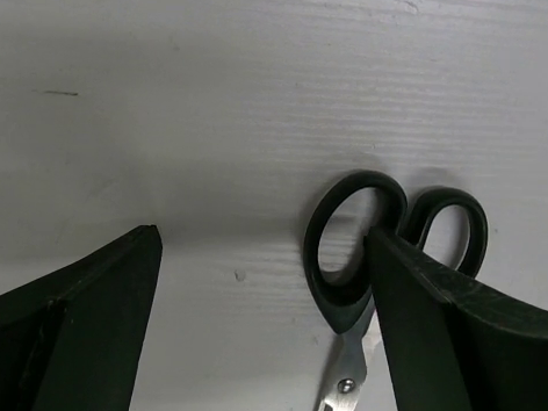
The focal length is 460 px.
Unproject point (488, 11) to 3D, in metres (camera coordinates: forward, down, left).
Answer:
(0.136, -0.060, -0.066)

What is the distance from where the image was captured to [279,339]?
0.563 ft

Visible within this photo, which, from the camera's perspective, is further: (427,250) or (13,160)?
(427,250)

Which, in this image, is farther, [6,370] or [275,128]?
[275,128]

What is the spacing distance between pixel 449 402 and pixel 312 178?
8.4cm

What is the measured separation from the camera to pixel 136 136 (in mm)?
139

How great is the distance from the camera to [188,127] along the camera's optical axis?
0.140 metres

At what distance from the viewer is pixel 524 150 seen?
154 mm

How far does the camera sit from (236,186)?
0.148 m

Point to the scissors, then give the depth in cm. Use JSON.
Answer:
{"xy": [353, 251], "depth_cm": 16.0}

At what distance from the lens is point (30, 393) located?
0.248 feet

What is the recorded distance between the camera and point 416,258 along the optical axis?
0.110m

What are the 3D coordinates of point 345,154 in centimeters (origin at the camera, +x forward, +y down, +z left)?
(14.8, -1.7, -2.3)

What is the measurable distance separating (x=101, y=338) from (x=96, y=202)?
2.16 inches

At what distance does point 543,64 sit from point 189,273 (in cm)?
13.7

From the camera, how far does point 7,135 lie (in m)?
0.135

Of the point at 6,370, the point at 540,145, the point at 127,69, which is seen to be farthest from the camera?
the point at 540,145

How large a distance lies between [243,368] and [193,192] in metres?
0.073
